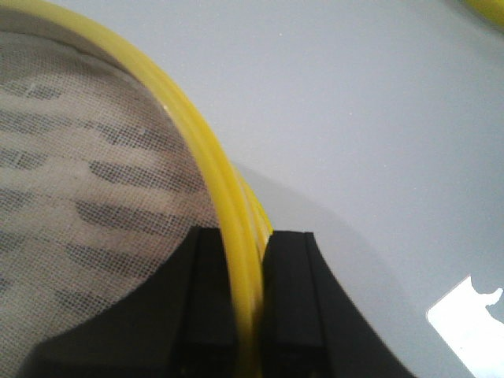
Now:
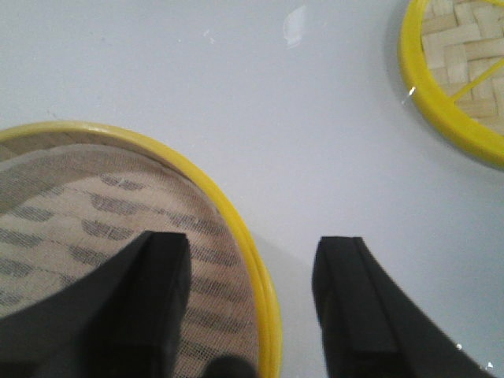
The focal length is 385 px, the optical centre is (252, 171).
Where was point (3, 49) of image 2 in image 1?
out of view
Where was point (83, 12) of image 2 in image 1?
out of view
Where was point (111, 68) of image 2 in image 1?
out of view
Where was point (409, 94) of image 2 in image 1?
out of view
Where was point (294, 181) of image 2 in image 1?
[299, 88]
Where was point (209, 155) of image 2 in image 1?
[186, 66]
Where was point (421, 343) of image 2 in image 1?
on the gripper
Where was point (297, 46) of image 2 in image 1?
out of view
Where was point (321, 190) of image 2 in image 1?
[335, 96]
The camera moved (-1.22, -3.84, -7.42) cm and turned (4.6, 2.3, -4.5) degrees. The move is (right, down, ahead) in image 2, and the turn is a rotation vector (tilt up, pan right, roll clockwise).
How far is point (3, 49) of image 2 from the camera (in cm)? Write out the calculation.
In image 1: out of view, so can't triangulate
Depth: about 38.6 cm
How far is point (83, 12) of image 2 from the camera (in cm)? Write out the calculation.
In image 1: out of view, so can't triangulate
Depth: about 39.5 cm
